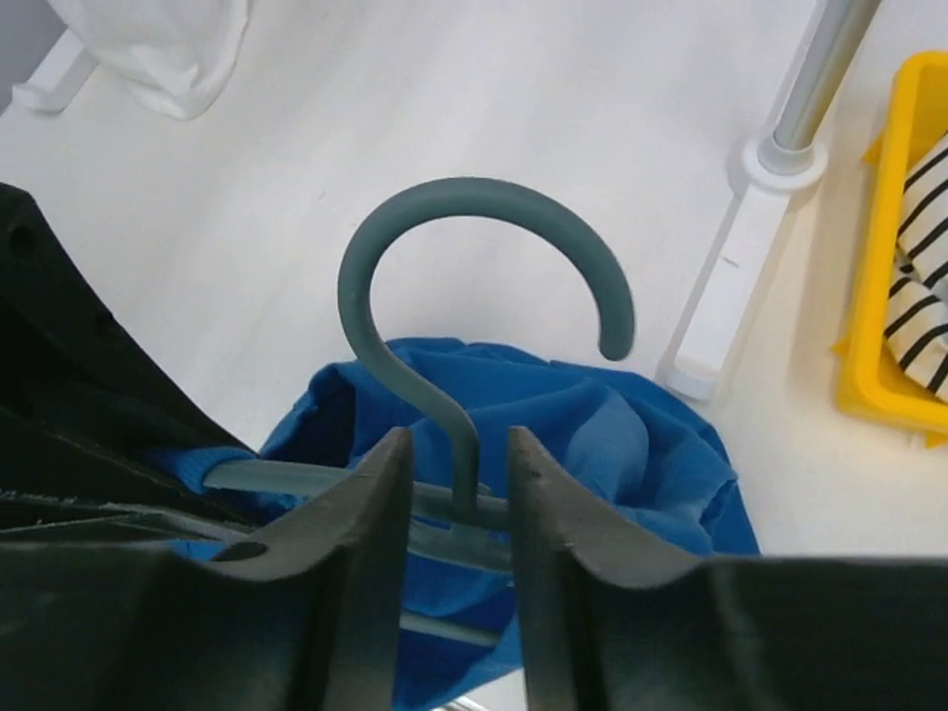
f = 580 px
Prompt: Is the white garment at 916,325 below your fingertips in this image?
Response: No.

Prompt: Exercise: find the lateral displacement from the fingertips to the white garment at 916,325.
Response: Roughly 10.3 in right.

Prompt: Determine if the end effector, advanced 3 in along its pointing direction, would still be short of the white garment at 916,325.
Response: Yes

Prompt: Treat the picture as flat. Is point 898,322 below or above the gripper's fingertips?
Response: In the picture, point 898,322 is above the gripper's fingertips.

